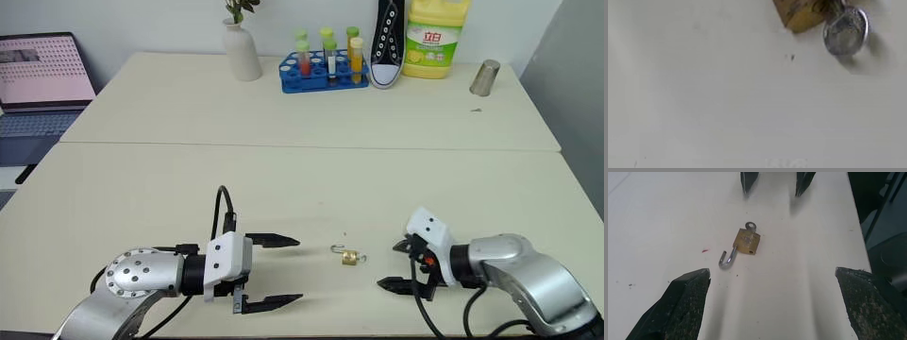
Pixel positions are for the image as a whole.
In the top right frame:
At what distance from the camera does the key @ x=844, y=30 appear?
136 mm

